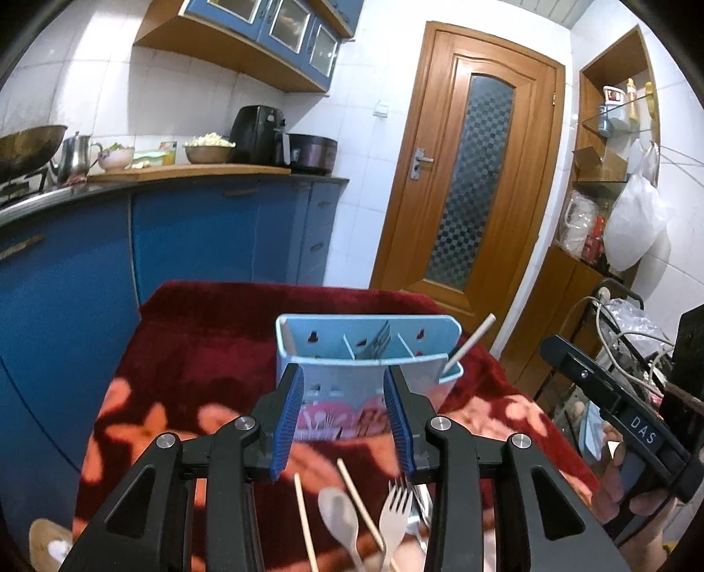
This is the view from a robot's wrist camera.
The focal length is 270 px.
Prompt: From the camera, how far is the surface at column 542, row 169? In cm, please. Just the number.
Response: 105.7

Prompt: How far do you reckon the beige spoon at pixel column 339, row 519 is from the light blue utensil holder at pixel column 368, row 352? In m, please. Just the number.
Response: 0.171

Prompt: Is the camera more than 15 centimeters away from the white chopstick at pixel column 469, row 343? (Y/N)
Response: Y.

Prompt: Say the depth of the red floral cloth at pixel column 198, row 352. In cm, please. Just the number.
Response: 30.8

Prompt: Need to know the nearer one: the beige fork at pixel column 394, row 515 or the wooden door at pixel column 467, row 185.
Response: beige fork

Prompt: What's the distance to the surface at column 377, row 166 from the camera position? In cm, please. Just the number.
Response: 137.3

